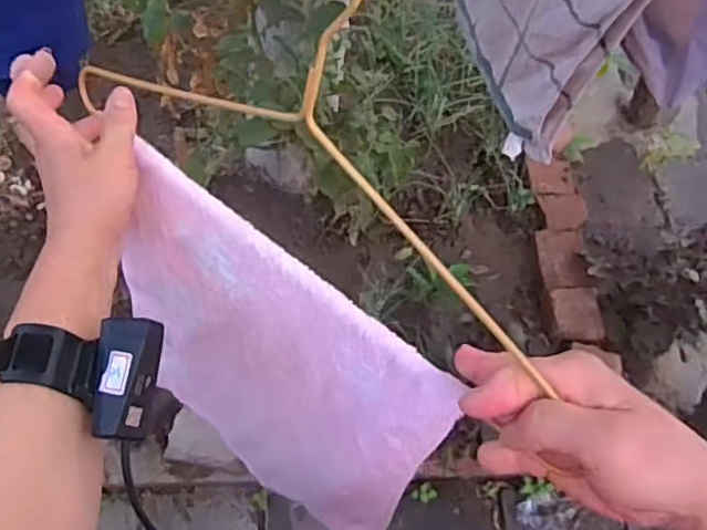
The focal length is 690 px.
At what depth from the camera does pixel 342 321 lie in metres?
0.410

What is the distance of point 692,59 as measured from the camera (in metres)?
0.583

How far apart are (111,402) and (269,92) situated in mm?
760

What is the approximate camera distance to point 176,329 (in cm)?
59.7

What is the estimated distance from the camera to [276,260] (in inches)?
16.78

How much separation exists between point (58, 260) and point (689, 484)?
355mm

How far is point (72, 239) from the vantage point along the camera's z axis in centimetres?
41.3

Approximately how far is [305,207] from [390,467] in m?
1.099

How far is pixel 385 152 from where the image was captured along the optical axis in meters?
1.105

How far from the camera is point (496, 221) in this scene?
1617 mm

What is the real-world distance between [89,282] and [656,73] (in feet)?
1.600

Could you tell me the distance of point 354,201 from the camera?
4.686 ft

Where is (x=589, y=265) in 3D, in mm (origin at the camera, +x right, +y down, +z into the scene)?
(493, 8, 1560)

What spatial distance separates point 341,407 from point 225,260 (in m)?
0.127

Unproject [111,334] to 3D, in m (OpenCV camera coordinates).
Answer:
(-0.143, 0.042, 0.386)

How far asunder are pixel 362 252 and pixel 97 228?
1107mm

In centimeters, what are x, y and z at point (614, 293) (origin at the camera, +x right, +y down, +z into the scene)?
(54.0, 6.9, 153.8)

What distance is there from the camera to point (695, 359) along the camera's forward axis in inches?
62.46
